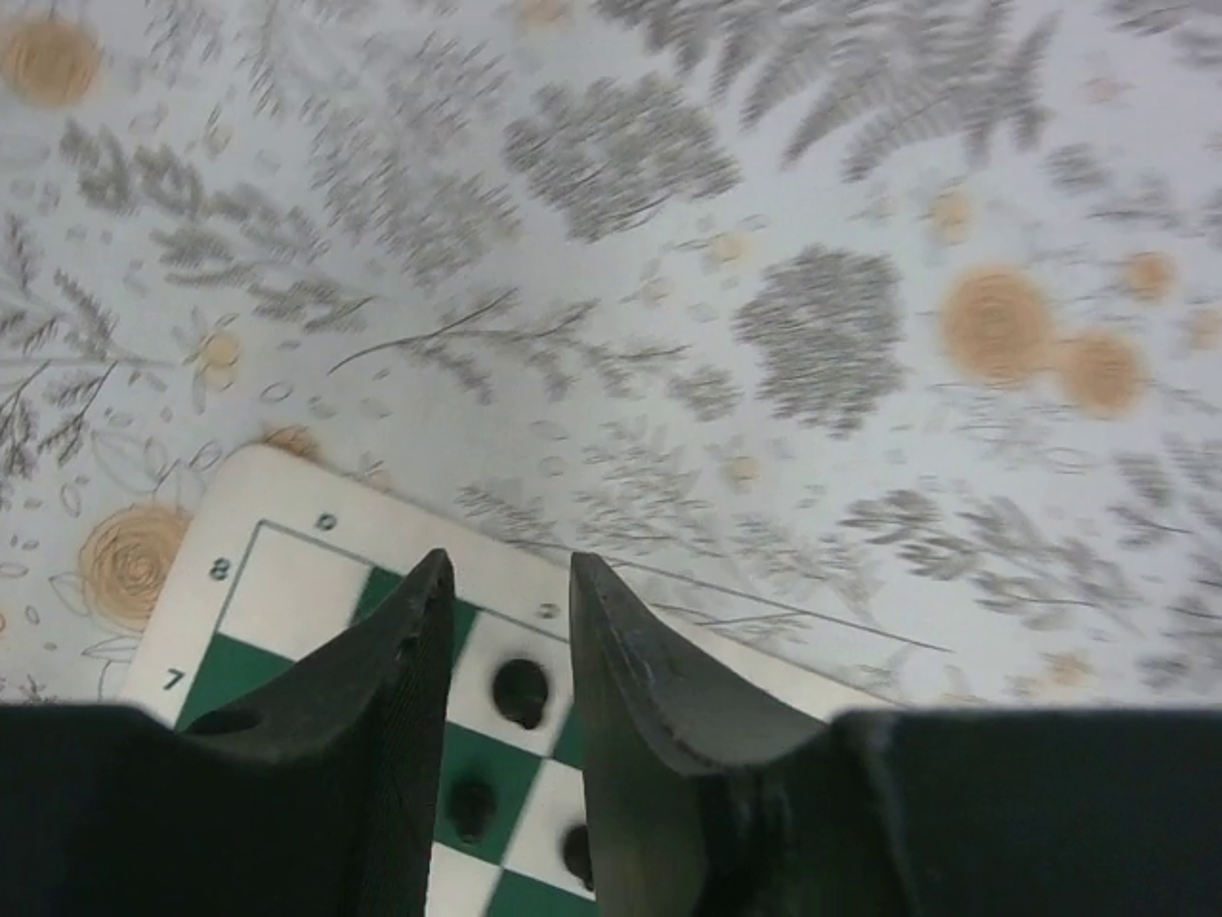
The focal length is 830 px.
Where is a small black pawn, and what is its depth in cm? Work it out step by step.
Pixel: (518, 679)
Endpoints: (512, 721), (528, 662)
Size in the image = sqrt((528 - 512)^2 + (721 - 662)^2) = 61 px
Real size: about 1.8 cm
Distance = focal length * real size / size in the image = 830 * 1.8 / 61 = 24.5 cm
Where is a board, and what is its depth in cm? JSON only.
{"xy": [304, 543], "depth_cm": 25.6}
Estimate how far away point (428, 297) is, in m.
0.263
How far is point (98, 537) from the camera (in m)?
0.253
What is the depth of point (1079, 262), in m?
0.280
